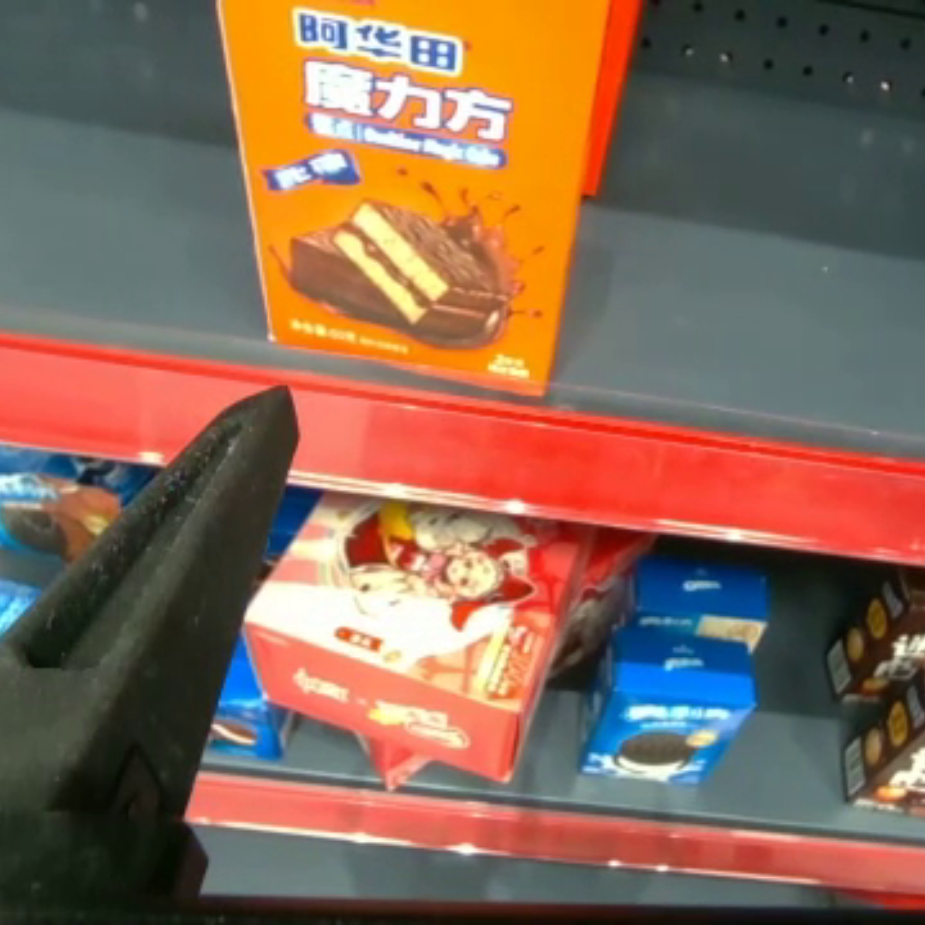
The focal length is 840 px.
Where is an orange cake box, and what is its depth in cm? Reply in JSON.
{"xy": [414, 101], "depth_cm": 22.5}
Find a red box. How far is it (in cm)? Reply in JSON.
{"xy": [409, 605], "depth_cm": 44.1}
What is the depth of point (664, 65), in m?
0.48
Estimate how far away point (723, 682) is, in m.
0.55
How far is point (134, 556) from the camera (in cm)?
9.1
